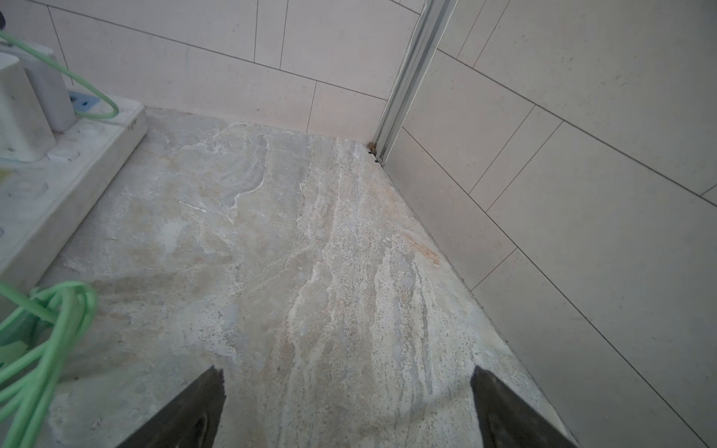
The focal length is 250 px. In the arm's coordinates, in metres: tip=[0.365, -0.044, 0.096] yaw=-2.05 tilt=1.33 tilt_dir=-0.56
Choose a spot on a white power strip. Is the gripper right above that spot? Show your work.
White power strip: at (50, 190)
Spot straight below the gripper: (299, 446)
Offset right in the picture: about -0.196 m
Offset up in the picture: about 0.120 m
Picture right, in the arm's axes = (cos(yaw), sin(yaw)) = (cos(-2.05), sin(-2.05)) = (-0.461, -0.887)
Picture up, in the arm's axes = (-sin(yaw), cos(yaw)) = (0.887, -0.461)
Move = offset right * picture right + offset up * picture up = -0.196 * (-0.461, -0.887) + 0.120 * (0.887, -0.461) = (0.197, 0.119) m
Target = tip + move = (0.365, -0.044) + (0.197, 0.119) = (0.562, 0.075) m
Length of the move = sqrt(0.197^2 + 0.119^2) = 0.230 m
Lined up (within 0.02 m)? 0.230 >= 0.02, so no
